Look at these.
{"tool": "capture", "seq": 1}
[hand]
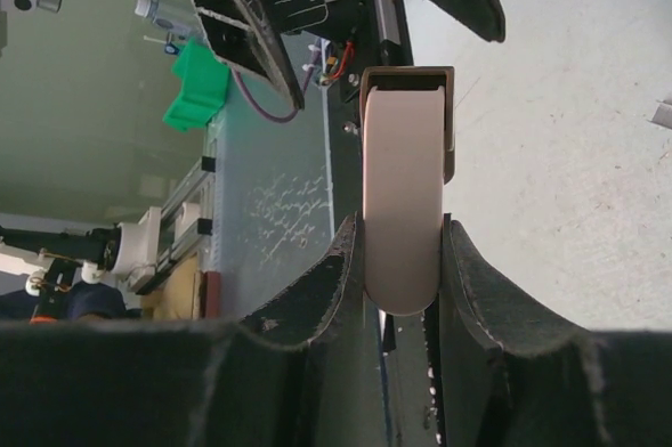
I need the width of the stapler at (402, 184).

0.022 m

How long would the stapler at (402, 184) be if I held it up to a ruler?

0.069 m

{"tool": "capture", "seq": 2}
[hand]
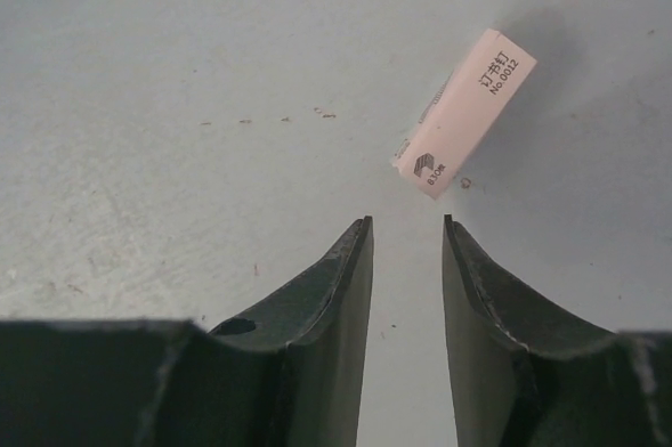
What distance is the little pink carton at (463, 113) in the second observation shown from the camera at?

0.153 m

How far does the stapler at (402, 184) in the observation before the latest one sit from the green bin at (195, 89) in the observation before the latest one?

0.871 m

